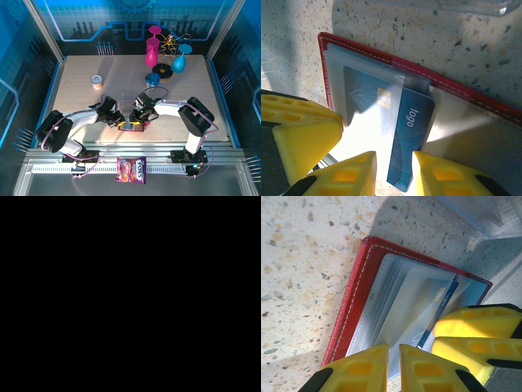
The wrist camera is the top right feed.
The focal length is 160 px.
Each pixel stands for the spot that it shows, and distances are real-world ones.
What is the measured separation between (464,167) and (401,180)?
2.23 inches

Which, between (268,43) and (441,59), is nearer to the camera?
(441,59)

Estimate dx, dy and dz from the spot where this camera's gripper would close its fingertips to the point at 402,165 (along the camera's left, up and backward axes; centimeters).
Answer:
(-0.5, -0.7, -0.8)

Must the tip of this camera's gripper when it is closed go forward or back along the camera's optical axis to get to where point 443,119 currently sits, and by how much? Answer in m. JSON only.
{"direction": "back", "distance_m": 0.024}

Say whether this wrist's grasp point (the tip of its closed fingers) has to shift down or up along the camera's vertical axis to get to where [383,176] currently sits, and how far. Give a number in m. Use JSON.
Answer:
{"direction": "down", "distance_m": 0.026}

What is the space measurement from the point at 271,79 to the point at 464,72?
0.969ft

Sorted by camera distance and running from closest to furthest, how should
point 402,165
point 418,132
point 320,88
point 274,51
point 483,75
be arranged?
point 483,75 → point 418,132 → point 402,165 → point 320,88 → point 274,51

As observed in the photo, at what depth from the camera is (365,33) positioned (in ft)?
0.291

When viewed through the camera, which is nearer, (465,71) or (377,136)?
(465,71)

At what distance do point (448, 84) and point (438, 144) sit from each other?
1.18 inches

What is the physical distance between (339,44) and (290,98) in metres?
0.060

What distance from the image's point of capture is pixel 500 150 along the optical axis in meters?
0.062

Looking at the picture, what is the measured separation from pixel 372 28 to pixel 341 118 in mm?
67

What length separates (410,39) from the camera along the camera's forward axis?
73 mm

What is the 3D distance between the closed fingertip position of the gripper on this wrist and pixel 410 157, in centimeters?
0.9

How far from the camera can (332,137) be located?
103 mm

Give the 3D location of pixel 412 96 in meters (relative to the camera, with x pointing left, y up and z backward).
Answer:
(-0.009, 0.001, -0.072)

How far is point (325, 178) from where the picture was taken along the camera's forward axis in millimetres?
62

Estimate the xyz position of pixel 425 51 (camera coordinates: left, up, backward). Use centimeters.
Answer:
(-1.5, 2.1, -7.1)

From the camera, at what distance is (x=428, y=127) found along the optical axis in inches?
3.00

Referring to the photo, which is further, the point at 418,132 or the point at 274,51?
the point at 274,51

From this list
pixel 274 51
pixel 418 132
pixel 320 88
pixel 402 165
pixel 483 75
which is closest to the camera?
pixel 483 75

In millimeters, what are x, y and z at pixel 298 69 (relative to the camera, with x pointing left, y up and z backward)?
(99, 32, -169)

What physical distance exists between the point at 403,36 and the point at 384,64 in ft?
0.053

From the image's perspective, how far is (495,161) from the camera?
0.211ft

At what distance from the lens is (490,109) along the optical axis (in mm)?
60

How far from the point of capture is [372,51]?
85 millimetres
